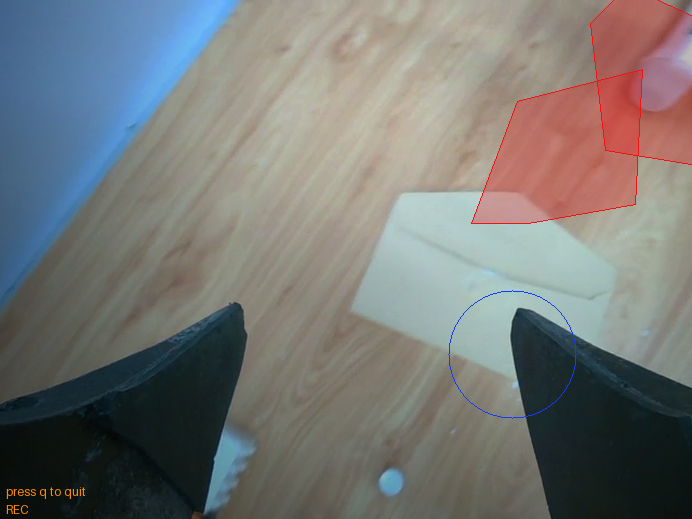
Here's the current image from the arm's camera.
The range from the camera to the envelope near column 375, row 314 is 45 cm.
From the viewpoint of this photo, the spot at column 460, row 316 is 43 cm away.
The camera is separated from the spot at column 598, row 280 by 41 cm.
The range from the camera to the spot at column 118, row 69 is 52 cm.
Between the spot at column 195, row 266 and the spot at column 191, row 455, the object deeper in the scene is the spot at column 195, row 266.
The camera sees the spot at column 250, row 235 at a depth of 50 cm.
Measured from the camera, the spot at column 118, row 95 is 53 cm away.
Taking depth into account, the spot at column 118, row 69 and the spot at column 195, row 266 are 23 cm apart.
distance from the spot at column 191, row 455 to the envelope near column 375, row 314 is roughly 34 cm
